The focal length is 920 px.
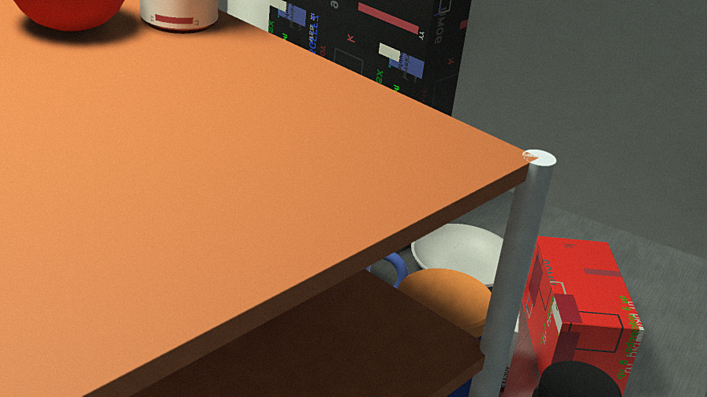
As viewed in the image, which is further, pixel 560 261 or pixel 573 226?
pixel 573 226

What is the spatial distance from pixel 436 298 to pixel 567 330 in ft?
0.466

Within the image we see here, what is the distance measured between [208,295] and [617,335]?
0.471 m

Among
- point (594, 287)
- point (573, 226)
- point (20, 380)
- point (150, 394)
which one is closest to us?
point (20, 380)

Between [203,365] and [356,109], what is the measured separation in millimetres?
177

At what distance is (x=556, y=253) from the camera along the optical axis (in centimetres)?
83.3

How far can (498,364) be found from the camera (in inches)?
22.81

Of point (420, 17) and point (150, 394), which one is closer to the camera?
point (150, 394)

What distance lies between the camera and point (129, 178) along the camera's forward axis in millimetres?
449

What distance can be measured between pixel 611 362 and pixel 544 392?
14.8 cm

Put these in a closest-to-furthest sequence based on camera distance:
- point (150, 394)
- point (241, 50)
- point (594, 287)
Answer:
1. point (150, 394)
2. point (241, 50)
3. point (594, 287)

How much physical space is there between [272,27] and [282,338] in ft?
1.531

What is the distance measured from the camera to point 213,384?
0.531 meters

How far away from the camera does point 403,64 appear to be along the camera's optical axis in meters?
0.846

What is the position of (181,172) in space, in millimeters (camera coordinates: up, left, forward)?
(13, 86, 459)

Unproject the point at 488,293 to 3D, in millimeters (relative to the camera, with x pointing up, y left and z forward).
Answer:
(-71, -101, 683)

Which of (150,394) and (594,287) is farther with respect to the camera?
(594,287)

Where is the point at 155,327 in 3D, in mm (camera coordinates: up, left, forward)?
(-50, 77, 355)

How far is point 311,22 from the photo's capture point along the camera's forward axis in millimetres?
912

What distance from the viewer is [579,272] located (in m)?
0.810

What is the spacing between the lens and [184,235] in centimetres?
41.2

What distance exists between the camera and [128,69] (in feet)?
1.834

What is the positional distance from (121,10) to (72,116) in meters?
0.169
